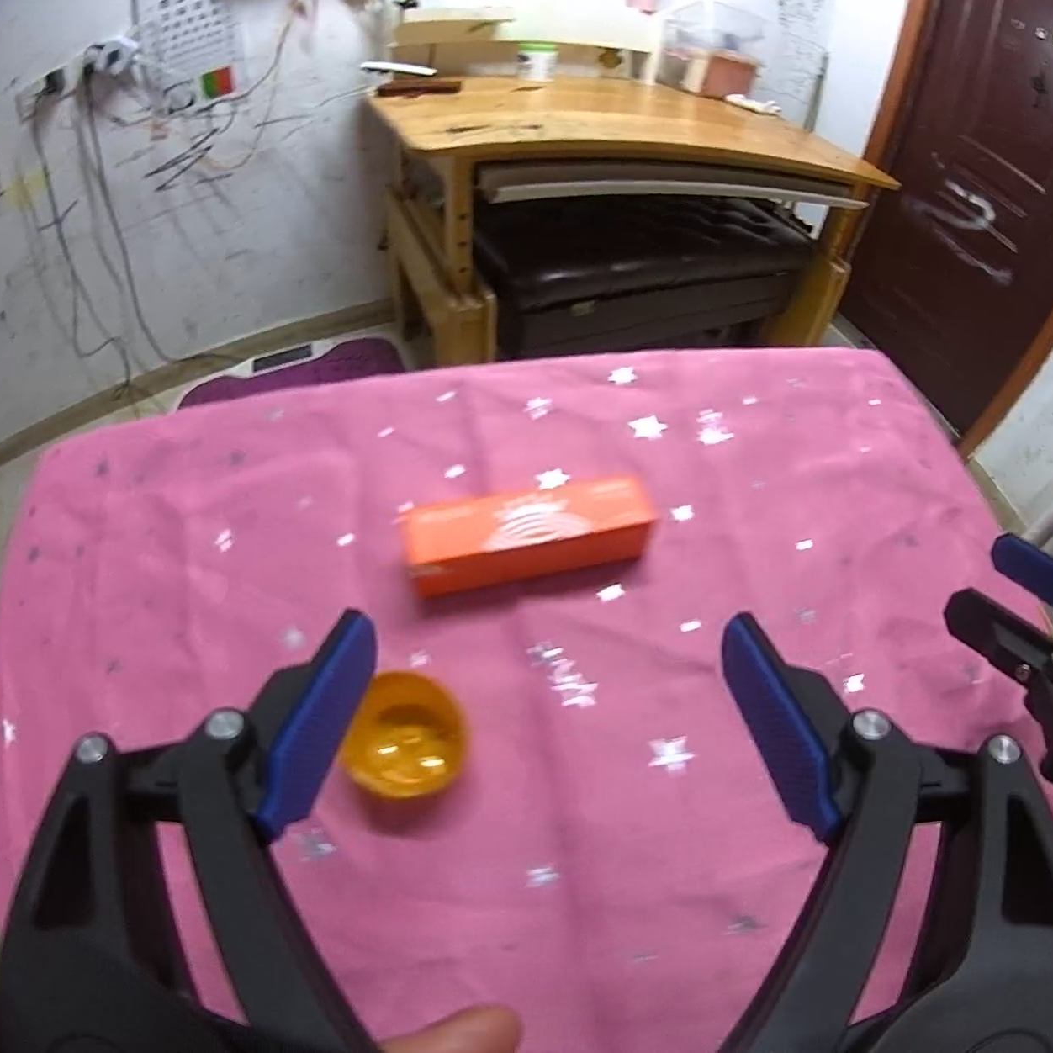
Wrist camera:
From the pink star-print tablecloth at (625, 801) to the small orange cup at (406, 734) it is 7.7 cm.
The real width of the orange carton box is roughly 3.2 cm.
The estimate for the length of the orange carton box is 9.4 cm.
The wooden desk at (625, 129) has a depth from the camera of 67.9 cm.
